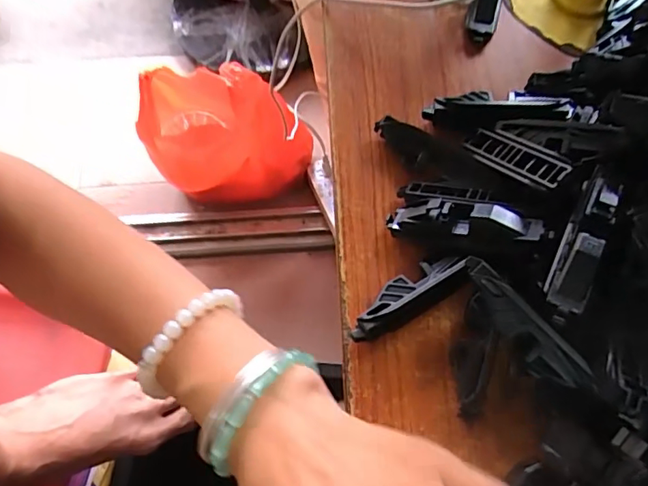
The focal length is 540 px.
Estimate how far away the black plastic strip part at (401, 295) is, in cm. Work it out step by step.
Edge pixels: (350, 333), (467, 259)
True size: about 6.9 cm
Size in the image = sqrt((467 - 350)^2 + (333 - 259)^2) = 138 px
Depth = focal length * true size / size in the image = 540 * 6.9 / 138 = 27.0 cm
